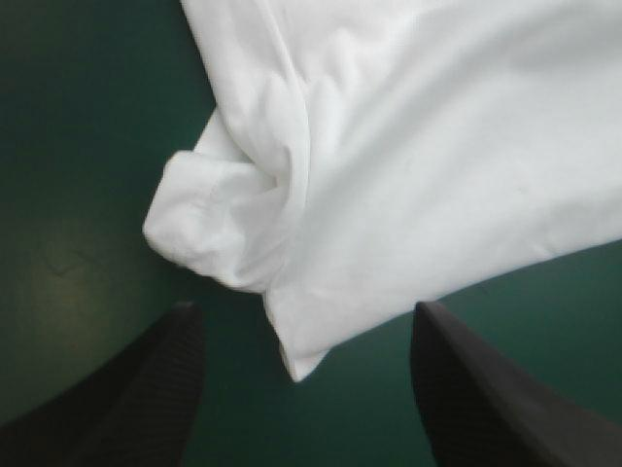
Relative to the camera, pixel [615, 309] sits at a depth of 26.5 centimetres.
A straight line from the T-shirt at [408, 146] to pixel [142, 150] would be 13.9 centimetres long.
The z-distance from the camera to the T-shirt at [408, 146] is 25.5 centimetres.
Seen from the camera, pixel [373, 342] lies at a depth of 26.0 centimetres.
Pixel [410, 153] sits 25.5 centimetres from the camera.
